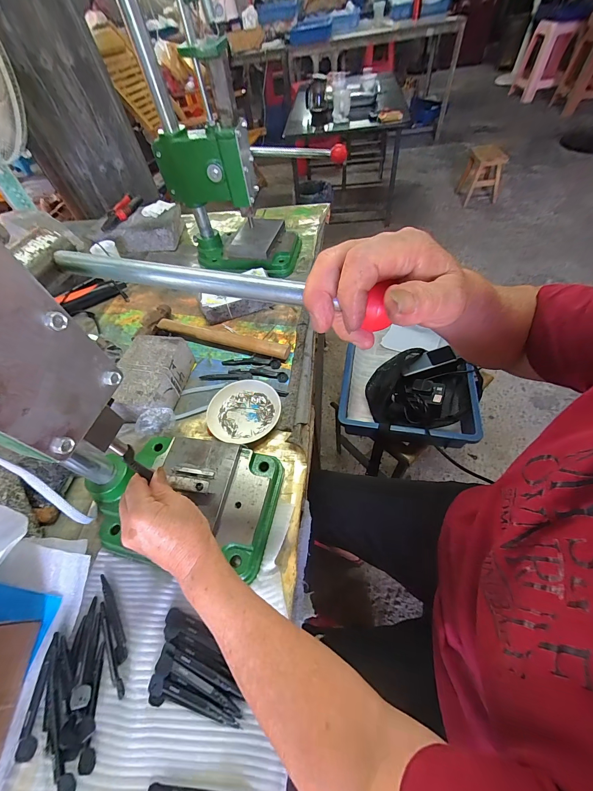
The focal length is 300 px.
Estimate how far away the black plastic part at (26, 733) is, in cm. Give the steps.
Edge pixels: (57, 633), (23, 762)
Physical size ~ 14.3 cm
Size in the image = sqrt((57 - 23)**2 + (762 - 633)**2) = 133 px
Distance from the camera = focal length * physical size / size in the image = 300 * 14.3 / 133 = 32.3 cm
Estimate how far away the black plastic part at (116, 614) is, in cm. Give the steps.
Edge pixels: (103, 574), (123, 662)
Physical size ~ 10.8 cm
Size in the image = sqrt((123 - 103)**2 + (662 - 574)**2) = 90 px
Distance from the camera = focal length * physical size / size in the image = 300 * 10.8 / 90 = 36.0 cm
